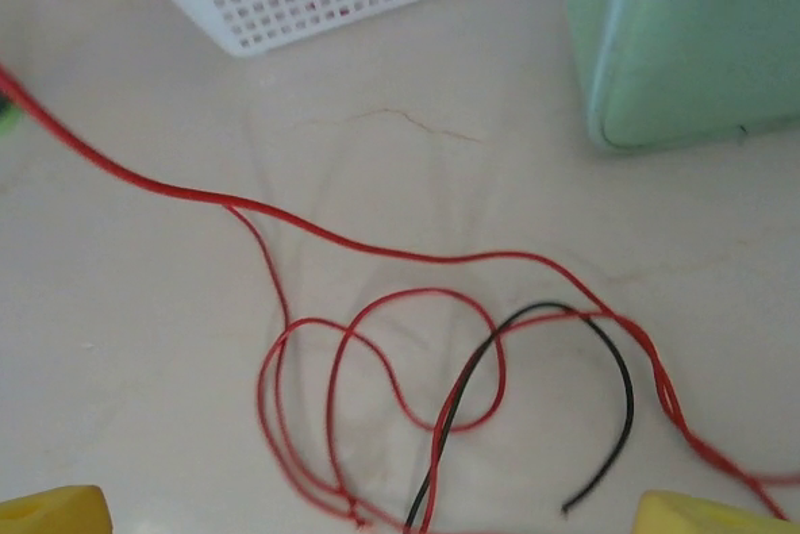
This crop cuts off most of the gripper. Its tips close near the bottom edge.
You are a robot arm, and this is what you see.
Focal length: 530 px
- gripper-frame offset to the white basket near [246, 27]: left: 84 mm, up: 91 mm, forward: 334 mm
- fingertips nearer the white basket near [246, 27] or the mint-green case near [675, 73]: the mint-green case
